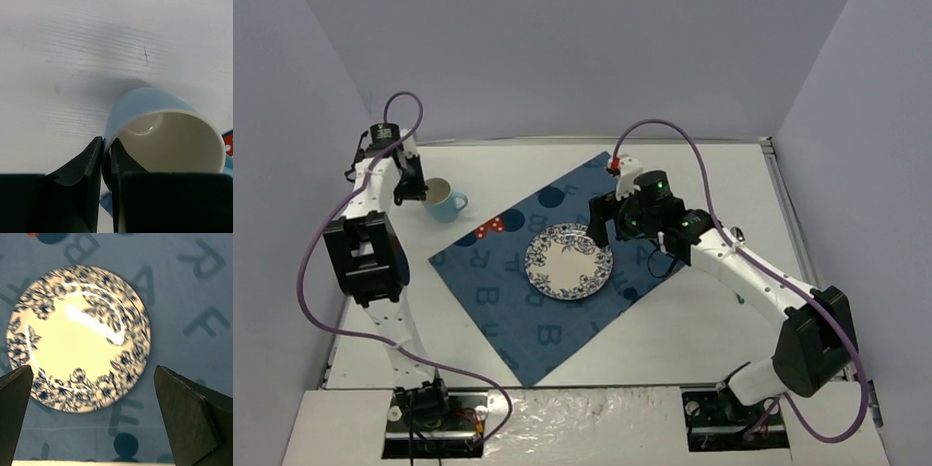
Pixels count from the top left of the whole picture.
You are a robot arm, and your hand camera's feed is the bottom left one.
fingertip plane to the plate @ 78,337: 137 millimeters
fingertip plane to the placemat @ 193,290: 175 millimeters
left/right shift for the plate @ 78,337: left by 21 millimeters
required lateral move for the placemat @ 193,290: right
